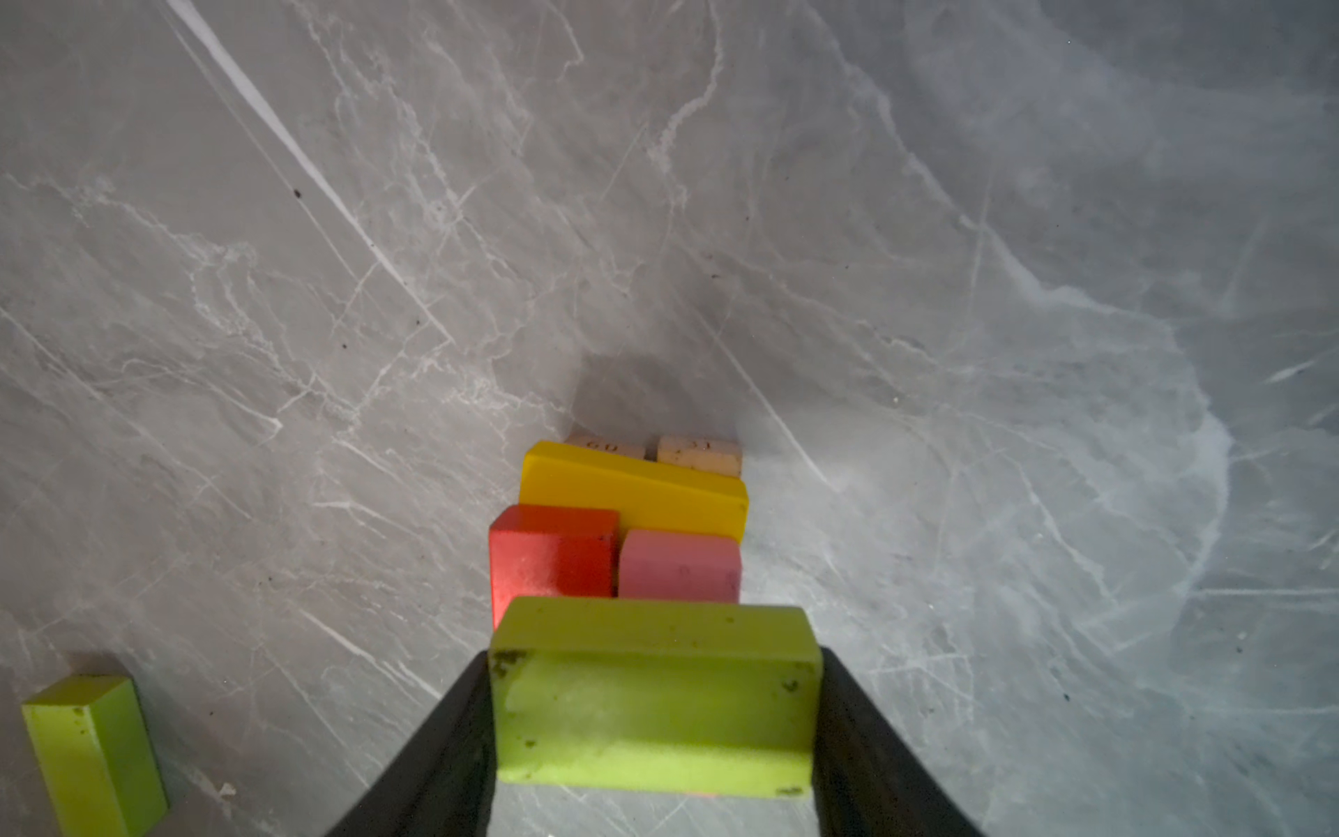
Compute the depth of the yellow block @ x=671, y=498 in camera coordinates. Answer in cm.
approx. 12.2 centimeters
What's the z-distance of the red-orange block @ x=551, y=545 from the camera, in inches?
approx. 4.4 inches
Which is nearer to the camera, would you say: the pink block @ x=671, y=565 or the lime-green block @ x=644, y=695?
the lime-green block
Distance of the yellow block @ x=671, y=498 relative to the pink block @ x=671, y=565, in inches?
approx. 0.7 inches
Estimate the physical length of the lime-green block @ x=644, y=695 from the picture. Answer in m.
approx. 0.059 meters
